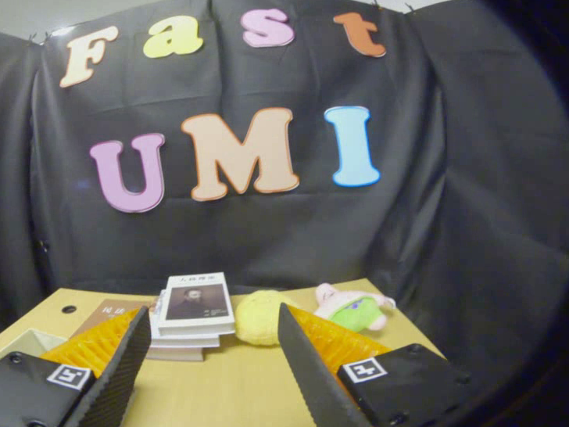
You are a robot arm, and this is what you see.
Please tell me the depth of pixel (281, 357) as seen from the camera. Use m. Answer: 0.485 meters
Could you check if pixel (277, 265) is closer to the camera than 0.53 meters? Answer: no
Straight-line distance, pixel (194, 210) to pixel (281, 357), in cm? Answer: 61.2 centimeters
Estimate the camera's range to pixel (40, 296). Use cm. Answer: 69.1 centimeters
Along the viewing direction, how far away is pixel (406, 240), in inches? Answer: 36.6 inches
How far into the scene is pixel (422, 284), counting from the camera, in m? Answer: 0.953 meters
